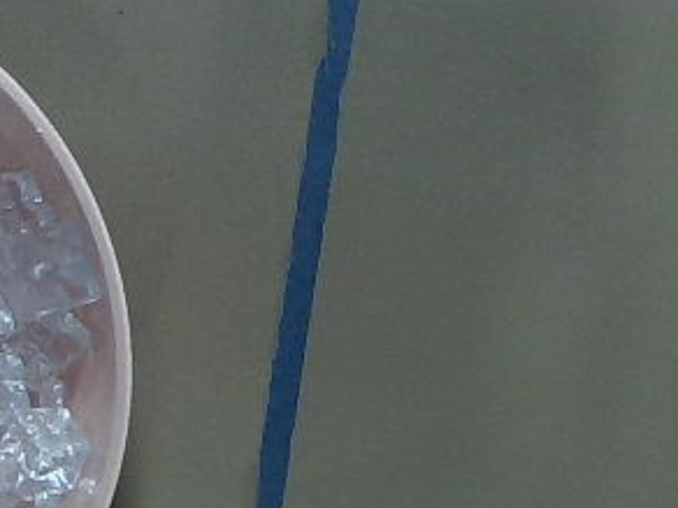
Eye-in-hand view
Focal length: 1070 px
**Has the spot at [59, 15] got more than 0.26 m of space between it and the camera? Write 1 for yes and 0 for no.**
1

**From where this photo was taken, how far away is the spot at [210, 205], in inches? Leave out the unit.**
13.9

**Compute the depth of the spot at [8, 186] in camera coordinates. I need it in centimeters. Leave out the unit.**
30.5

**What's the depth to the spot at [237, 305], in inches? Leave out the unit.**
13.9

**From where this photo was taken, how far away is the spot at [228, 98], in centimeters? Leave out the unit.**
35.3

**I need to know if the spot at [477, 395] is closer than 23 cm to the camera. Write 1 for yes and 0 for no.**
0

